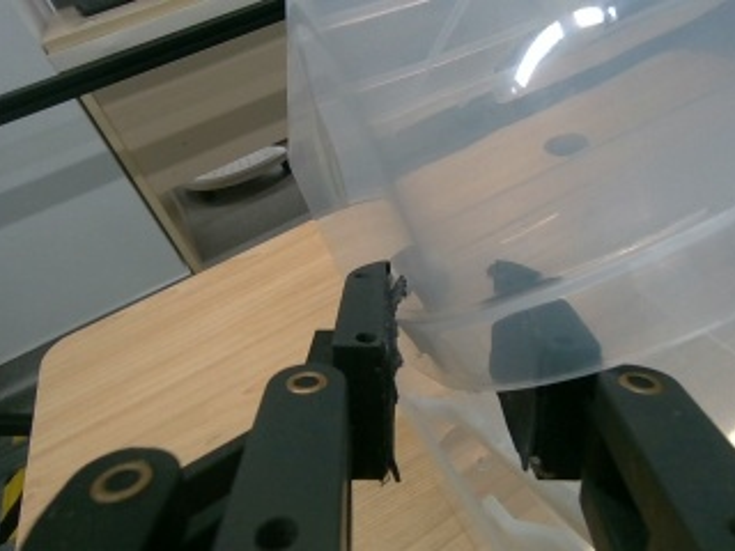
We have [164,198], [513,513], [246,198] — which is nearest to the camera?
[513,513]

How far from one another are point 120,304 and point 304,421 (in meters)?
1.575

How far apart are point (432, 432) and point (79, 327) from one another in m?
1.437

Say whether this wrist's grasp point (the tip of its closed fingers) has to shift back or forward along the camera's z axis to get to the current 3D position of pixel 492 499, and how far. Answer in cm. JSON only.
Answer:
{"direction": "forward", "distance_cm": 15.2}

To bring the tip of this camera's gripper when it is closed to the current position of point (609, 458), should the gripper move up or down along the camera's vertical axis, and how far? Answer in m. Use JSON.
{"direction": "down", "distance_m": 0.019}

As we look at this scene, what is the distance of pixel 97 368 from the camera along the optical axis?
17.17 inches

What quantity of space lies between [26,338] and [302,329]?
1.340 m

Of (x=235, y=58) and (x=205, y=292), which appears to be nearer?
(x=205, y=292)

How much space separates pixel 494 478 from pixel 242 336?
0.768 ft

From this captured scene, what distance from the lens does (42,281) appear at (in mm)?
1347

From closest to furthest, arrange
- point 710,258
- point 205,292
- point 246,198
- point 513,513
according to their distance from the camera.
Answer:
point 710,258 → point 513,513 → point 205,292 → point 246,198

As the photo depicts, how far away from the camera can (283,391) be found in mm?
72

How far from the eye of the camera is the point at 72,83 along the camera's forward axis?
901mm

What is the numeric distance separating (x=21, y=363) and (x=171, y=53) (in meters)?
1.007

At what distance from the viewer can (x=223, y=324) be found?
435mm

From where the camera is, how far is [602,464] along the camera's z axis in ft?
0.232

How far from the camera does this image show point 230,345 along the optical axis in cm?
41.2

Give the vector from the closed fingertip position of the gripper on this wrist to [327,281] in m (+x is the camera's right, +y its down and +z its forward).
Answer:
(-0.050, -0.002, 0.331)

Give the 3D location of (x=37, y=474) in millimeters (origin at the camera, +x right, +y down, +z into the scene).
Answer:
(-234, 141, 363)

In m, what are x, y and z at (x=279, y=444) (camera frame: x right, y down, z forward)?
(-0.011, 0.020, 0.061)

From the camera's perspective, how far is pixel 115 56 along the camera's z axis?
0.922m

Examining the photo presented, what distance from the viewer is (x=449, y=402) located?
0.313 metres

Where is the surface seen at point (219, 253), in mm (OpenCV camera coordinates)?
(-496, -73, 1701)

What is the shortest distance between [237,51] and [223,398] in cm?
117.8

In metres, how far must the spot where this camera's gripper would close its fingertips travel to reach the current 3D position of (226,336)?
0.339
